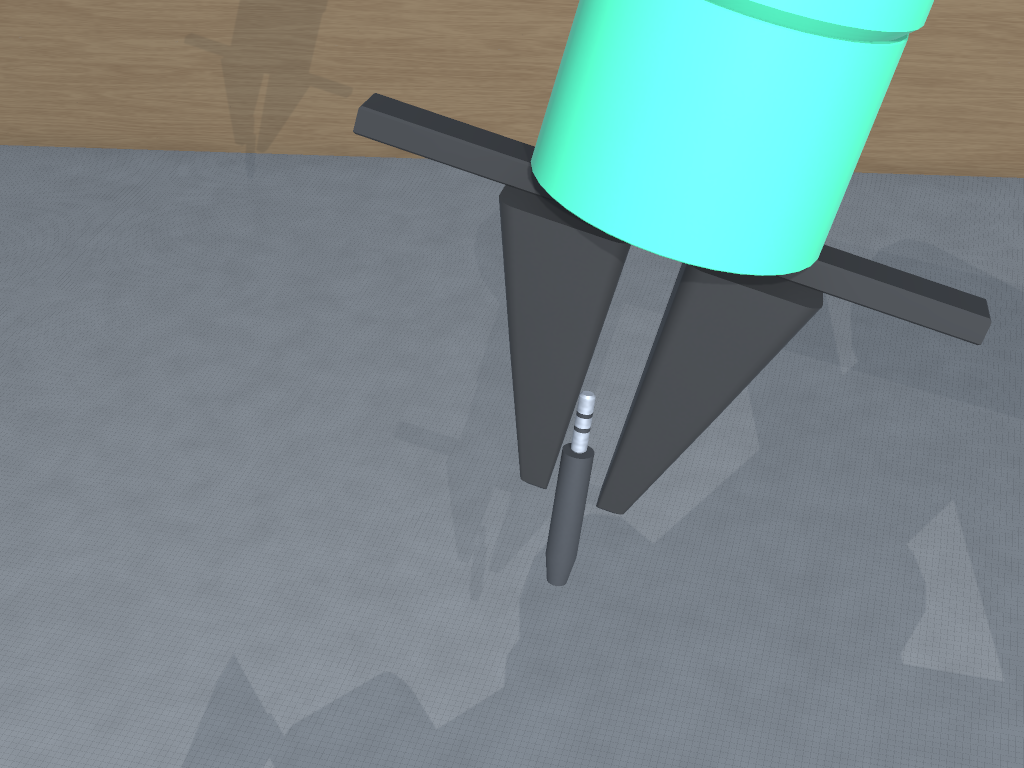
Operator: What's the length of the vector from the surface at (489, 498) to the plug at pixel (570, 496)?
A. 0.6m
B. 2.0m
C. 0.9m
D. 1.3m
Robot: B.
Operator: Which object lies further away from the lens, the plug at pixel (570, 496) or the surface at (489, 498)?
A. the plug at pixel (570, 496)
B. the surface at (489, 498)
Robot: B.
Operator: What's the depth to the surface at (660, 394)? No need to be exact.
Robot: 0.3m
